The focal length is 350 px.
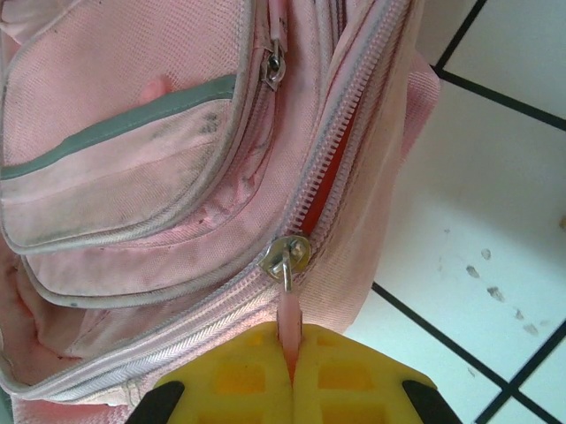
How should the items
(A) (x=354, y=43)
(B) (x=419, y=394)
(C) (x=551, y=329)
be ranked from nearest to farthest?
(B) (x=419, y=394)
(A) (x=354, y=43)
(C) (x=551, y=329)

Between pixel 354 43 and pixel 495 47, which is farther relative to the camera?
pixel 495 47

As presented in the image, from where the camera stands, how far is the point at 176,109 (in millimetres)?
138

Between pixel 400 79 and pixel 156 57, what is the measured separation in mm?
106

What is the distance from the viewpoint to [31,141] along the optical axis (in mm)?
203

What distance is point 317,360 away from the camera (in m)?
0.071

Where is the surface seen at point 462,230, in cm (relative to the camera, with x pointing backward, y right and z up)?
(-15.3, 7.9, -0.7)

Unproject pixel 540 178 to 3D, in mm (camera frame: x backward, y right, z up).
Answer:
(-140, 104, 15)

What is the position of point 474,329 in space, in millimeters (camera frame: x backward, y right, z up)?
(-149, 82, -49)

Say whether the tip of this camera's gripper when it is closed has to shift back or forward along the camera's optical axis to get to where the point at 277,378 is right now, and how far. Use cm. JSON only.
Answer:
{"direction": "back", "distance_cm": 2.9}

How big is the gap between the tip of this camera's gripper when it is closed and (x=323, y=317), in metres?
0.028

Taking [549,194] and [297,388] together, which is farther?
[549,194]

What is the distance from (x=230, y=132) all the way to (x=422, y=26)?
111mm

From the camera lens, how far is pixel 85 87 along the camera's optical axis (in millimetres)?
182

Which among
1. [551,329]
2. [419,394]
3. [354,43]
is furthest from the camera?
[551,329]

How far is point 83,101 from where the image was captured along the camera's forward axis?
18.1cm

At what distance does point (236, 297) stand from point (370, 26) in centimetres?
8.1

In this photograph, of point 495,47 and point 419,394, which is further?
point 495,47

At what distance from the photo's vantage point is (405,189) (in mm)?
165

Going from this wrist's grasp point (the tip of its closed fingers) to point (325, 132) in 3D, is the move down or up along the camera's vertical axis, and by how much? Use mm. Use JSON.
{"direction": "up", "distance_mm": 57}

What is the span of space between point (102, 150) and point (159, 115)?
4.0cm

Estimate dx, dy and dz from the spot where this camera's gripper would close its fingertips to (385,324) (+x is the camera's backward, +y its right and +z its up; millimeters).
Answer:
(-74, 47, -18)

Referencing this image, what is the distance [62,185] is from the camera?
0.579 feet

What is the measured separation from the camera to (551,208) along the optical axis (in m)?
0.137

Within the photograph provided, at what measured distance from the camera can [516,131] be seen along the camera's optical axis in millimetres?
144

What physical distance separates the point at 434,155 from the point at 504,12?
0.066 meters

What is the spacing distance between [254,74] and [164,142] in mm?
46
